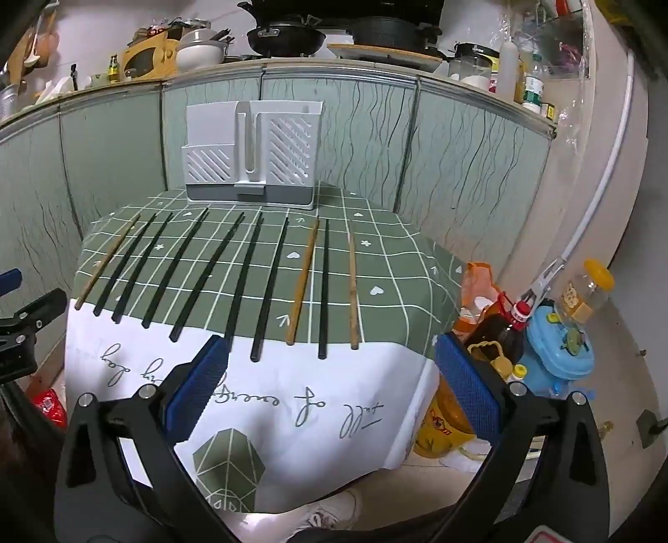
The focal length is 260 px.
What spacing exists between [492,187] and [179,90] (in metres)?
1.091

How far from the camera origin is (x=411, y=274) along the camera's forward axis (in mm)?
313

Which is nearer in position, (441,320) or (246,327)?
(246,327)

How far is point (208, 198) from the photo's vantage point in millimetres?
412

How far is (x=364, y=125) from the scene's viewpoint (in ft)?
2.054

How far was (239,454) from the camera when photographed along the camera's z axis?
0.409 feet

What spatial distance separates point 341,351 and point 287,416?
77mm

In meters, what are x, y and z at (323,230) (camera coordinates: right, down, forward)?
(-0.011, -0.054, 0.377)

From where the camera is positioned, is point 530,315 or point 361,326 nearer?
point 361,326

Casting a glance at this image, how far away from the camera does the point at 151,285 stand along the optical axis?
0.241 metres

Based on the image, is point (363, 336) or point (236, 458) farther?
point (363, 336)

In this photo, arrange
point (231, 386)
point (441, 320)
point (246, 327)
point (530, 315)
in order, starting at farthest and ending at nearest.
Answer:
point (530, 315)
point (441, 320)
point (246, 327)
point (231, 386)

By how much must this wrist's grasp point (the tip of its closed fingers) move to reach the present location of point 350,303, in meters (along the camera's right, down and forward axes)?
(0.018, 0.001, 0.133)

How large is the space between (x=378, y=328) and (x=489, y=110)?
2.191ft

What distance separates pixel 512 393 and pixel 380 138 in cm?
70.3

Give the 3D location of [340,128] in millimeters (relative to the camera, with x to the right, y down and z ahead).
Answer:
(25, -390, 646)

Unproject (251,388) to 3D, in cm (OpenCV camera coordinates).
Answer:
(-6.0, 9.1, 17.0)

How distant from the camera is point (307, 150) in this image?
369 millimetres

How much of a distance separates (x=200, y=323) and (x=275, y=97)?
0.688 metres

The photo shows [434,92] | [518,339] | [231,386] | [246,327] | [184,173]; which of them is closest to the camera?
[231,386]

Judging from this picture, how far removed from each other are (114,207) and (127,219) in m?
0.498

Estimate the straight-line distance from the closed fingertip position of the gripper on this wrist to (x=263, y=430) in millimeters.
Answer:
88

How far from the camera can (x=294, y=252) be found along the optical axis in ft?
1.054

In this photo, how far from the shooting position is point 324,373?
0.634 ft

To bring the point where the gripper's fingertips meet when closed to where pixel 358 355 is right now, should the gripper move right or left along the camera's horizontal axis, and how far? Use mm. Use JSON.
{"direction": "right", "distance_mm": 22}

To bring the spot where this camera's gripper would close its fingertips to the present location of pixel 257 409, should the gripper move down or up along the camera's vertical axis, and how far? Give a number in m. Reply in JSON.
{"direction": "down", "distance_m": 0.064}

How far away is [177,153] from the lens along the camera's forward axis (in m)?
0.782
